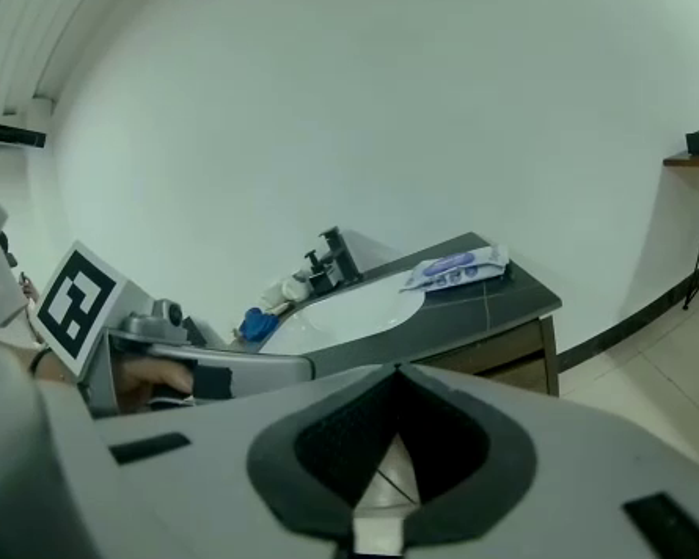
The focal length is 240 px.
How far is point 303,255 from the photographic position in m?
0.806

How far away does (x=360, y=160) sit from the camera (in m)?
0.658

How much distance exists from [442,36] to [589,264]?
0.937m

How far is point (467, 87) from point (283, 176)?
637mm

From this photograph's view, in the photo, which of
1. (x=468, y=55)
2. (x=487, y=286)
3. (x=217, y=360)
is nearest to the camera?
(x=217, y=360)

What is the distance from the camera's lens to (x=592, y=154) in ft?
1.493

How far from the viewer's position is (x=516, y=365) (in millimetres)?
281

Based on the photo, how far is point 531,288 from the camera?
29.3 cm

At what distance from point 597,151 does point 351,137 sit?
837mm

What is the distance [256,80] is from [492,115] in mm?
765

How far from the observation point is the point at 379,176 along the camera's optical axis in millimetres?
663

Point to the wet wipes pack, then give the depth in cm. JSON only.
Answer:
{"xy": [457, 269], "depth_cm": 40.6}

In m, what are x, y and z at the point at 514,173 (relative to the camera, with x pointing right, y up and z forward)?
(0.492, 0.319, 0.560)

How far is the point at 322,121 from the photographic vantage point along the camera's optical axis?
2.088ft

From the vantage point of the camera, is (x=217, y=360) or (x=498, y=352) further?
(x=498, y=352)

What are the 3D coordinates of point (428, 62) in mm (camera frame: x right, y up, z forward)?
(203, 639, 501)

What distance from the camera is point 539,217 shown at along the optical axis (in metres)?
0.585

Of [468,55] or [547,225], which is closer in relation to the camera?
[468,55]
